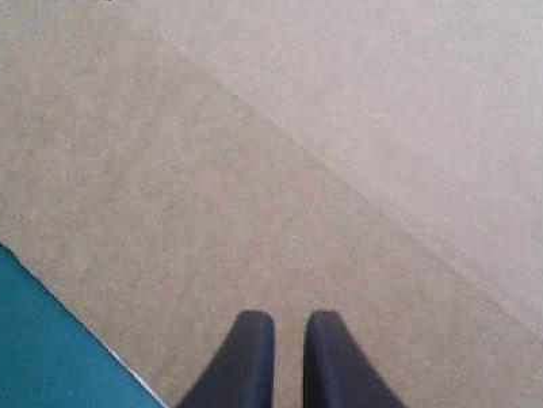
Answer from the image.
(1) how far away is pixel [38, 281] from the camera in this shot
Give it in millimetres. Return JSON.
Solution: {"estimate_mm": 252}
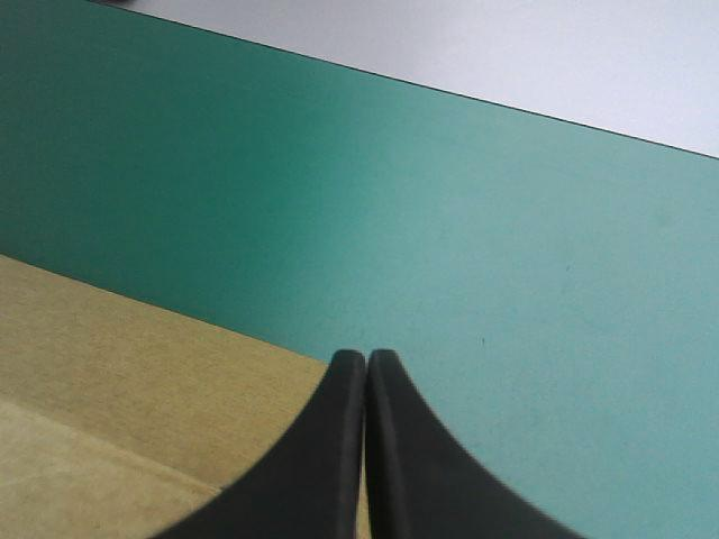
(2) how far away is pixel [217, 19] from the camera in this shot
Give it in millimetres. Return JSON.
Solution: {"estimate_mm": 556}
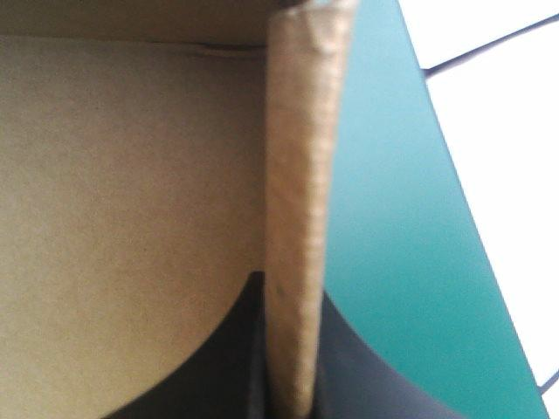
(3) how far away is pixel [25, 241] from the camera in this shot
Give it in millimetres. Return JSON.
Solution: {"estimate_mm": 152}
